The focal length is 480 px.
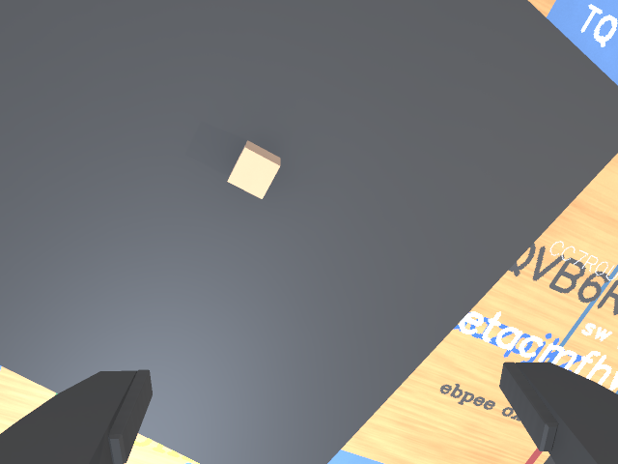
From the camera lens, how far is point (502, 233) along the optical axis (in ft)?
1.10

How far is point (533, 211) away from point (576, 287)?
76 mm

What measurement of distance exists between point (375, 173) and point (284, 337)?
0.14 m

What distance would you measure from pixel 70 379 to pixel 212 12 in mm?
279

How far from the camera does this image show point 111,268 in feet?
1.08

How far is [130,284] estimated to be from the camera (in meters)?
0.34

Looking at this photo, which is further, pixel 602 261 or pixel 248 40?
pixel 602 261

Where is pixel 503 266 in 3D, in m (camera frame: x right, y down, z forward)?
(0.139, 0.025, 0.344)

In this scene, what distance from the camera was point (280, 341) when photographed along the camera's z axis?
1.172ft

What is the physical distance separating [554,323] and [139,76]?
340 millimetres

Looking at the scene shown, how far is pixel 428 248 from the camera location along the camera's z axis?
33.7cm

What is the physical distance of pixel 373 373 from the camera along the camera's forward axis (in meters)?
0.37

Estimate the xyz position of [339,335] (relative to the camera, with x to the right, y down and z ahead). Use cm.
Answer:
(2.3, 7.7, 35.8)

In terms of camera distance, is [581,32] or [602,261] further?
[602,261]

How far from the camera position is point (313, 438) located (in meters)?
0.39

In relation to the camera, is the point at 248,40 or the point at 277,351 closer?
the point at 248,40

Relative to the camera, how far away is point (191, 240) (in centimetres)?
32.6
